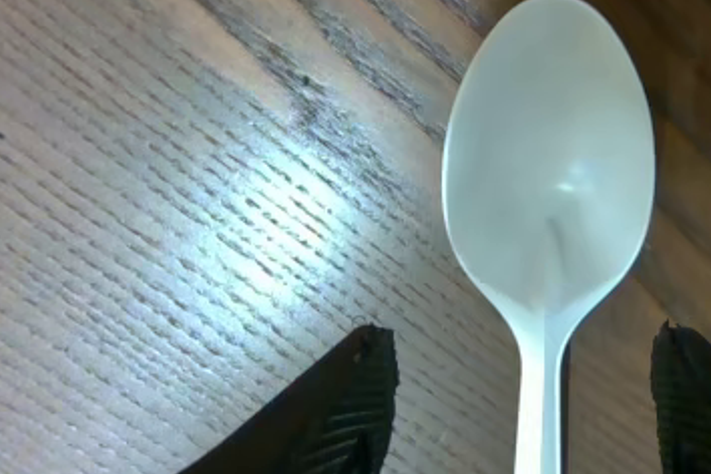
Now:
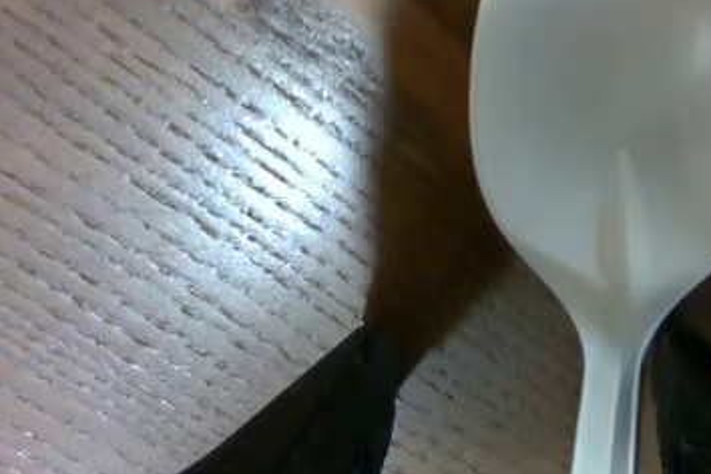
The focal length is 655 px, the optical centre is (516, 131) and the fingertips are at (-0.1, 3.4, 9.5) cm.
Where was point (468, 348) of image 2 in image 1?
[443, 354]
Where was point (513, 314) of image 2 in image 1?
[474, 329]
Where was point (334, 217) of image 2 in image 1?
[353, 261]
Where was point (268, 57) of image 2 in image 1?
[314, 155]
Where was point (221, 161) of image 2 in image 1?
[279, 223]
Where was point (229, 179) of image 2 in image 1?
[284, 236]
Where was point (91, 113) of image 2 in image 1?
[195, 191]
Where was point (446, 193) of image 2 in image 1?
[431, 247]
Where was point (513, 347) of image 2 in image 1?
[474, 354]
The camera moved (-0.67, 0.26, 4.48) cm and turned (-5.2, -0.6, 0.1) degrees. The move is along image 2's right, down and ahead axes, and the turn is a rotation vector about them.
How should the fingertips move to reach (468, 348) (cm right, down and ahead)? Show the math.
Same point in image 1: (443, 354)
Lens distortion: small
Corrected for the turn = (443, 354) rotated by (5.2, 0.6, -0.1) degrees = (452, 289)
Disparity in y = 289 − 348 = -59 px
Pixels from centre = 289 − 131 = 158 px
Depth = (focal length × move down − pixels from centre × move ahead) / disparity = (655 × 0.26 − 158 × 4.48) / (-59) = (170.3 − 707.84) / (-59) = -537.54 / (-59) = 9.1 cm
Right of the camera = (x − centre x) × depth / focal length = (468 − 516) × 9.1 / 655 = -0.7 cm
Down from the camera = (y − centre y) × depth / focal length = (348 − 131) × 9.1 / 655 = 3.0 cm
Offset = (right, down, depth) − fingertips = (-0.7, 3.0, 9.1) − (-0.1, 3.4, 9.5) = (-0.6, -0.4, -0.4) cm
If I closed now, would that point be between the fingertips? yes
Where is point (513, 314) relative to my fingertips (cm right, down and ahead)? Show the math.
Same point in image 1: (474, 329)
Lens distortion: small
Corrected for the turn = (474, 329) rotated by (5.2, 0.6, -0.1) degrees = (482, 266)
Disparity in y = 266 − 314 = -48 px
Pixels from centre = 266 − 131 = 135 px
Depth = (focal length × move down − pixels from centre × move ahead) / disparity = (655 × 0.26 − 135 × 4.48) / (-48) = (170.3 − 604.8) / (-48) = -434.5 / (-48) = 9.1 cm
Right of the camera = (x − centre x) × depth / focal length = (513 − 516) × 9.1 / 655 = 0.0 cm
Down from the camera = (y − centre y) × depth / focal length = (314 − 131) × 9.1 / 655 = 2.5 cm
Offset = (right, down, depth) − fingertips = (0.0, 2.5, 9.1) − (-0.1, 3.4, 9.5) = (0.1, -0.9, -0.4) cm
If I closed now, would that point be between the fingertips? yes
